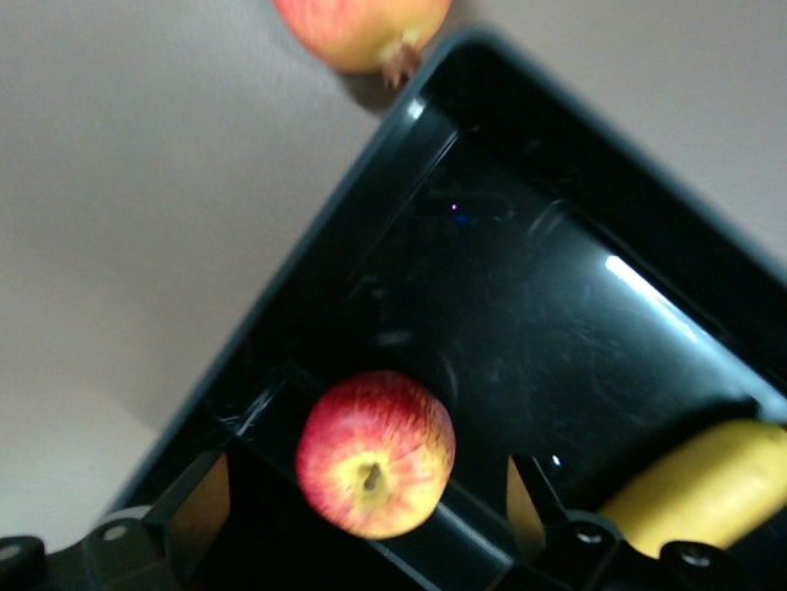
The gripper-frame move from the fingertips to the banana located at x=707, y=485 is 15.2 cm to the right, 2.6 cm down and 4.9 cm forward.
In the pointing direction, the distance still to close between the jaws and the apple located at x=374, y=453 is 3.6 cm.
